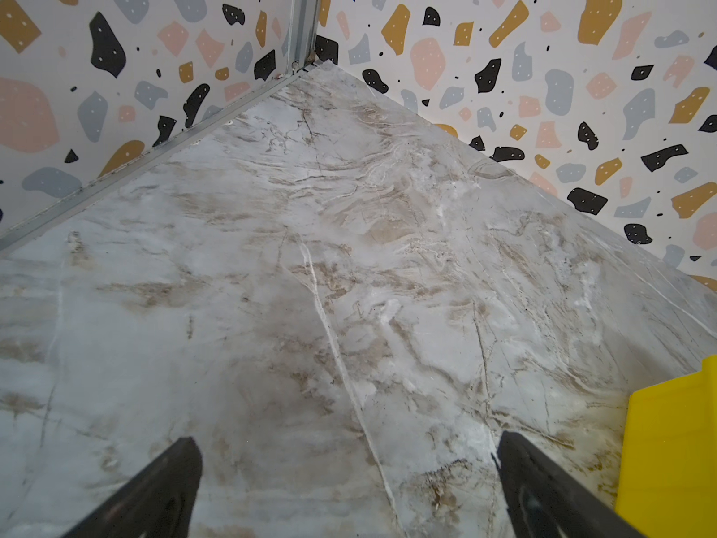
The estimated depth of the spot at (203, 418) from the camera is 0.179 meters.
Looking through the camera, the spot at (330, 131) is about 0.395 meters away.
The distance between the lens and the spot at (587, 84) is 0.427 meters.
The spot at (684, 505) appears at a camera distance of 0.193 meters.
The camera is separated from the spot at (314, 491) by 0.177 meters.
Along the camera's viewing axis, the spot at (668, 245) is 0.509 meters out.
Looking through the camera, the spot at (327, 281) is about 0.264 meters away.
